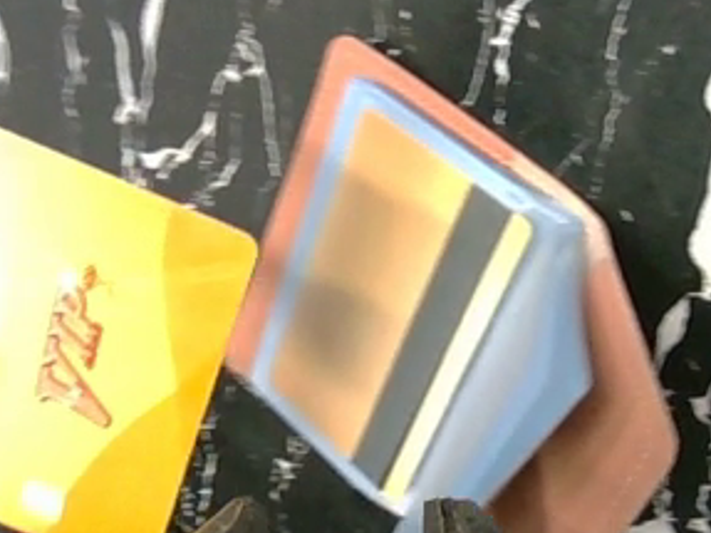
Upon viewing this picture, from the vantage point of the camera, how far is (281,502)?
0.307 m

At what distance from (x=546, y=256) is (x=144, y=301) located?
3.32 inches

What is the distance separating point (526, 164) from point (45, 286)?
0.105 metres

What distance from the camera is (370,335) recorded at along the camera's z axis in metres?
0.245

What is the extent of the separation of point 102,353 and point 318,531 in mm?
137

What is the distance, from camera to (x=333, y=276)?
0.827 feet

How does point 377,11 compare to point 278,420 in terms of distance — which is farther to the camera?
point 278,420

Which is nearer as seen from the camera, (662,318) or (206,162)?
(662,318)

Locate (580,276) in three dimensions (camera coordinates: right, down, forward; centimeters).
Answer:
(4.8, 0.2, 20.6)

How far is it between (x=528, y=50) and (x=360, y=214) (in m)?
0.056

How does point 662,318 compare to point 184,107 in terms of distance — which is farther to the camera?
point 184,107

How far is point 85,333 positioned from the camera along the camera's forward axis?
0.180 m

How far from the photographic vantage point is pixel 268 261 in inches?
10.75

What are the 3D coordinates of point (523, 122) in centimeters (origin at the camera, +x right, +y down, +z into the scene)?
(3.8, -3.1, 22.1)

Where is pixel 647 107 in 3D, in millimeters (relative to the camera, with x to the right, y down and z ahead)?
(59, -31, 199)

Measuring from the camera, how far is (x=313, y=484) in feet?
0.966

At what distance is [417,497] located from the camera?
0.243m

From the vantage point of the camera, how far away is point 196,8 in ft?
0.977

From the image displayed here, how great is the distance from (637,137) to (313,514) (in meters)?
0.157

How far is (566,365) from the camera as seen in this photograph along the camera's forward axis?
0.207 metres

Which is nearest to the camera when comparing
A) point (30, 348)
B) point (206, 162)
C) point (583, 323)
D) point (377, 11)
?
point (30, 348)

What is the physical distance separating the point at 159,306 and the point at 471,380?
8.1 centimetres

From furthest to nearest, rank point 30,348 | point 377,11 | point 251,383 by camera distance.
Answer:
point 251,383
point 377,11
point 30,348
